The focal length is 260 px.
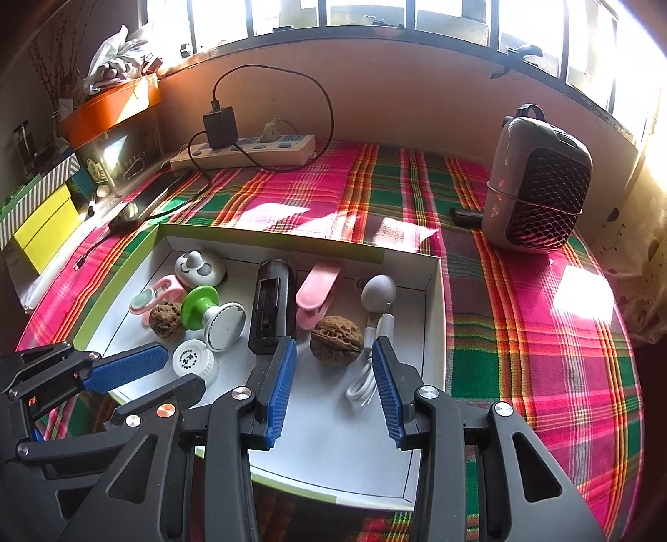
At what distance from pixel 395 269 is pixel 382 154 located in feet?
0.889

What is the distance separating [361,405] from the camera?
0.131 meters

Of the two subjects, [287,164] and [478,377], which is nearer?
[478,377]

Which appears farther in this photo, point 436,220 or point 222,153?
point 222,153

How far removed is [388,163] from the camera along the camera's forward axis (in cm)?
34.0

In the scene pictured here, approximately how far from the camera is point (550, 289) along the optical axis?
18.1 centimetres

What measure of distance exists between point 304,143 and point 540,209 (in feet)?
1.012

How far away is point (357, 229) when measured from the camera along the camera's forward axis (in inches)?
9.05

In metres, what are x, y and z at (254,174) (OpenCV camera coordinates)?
(-0.106, -0.144, 0.321)

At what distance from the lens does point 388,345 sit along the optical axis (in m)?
0.109

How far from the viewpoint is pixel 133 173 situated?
393mm

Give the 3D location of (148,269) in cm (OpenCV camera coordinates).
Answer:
(-16.7, -0.9, 19.1)

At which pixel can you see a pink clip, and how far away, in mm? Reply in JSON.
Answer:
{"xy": [317, 288], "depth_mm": 156}

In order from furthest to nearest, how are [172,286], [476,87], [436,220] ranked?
[476,87] → [436,220] → [172,286]

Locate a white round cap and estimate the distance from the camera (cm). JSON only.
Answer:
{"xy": [193, 359], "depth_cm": 12.9}

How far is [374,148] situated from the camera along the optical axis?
14.96 inches

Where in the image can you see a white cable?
(367,375)

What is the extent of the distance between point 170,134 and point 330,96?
15.16 inches

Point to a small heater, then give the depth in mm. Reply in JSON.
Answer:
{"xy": [538, 186], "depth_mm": 151}

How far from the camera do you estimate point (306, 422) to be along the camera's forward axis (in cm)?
12.5

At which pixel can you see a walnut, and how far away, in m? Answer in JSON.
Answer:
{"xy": [336, 340], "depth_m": 0.133}
